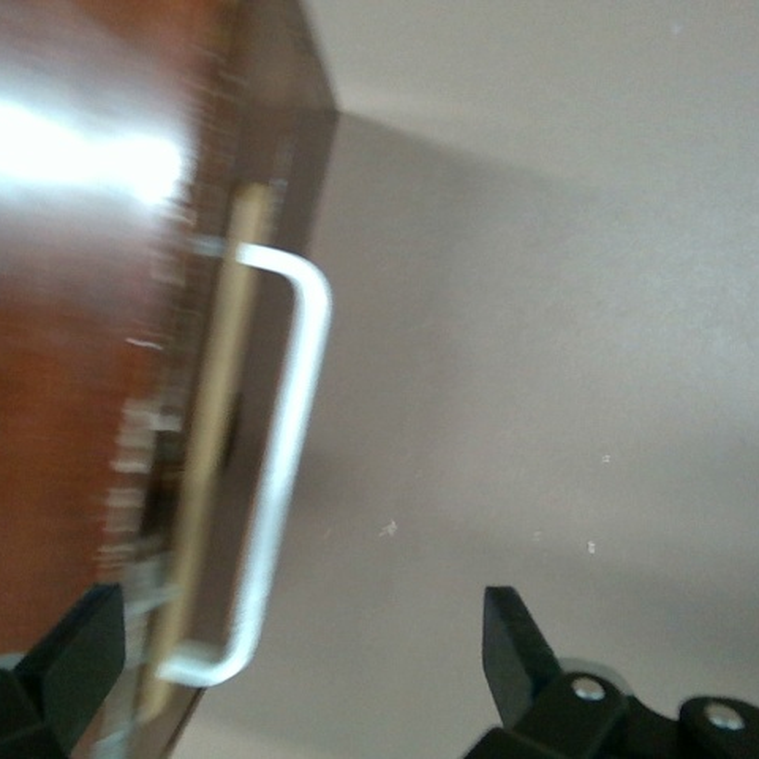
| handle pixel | (283, 459) |
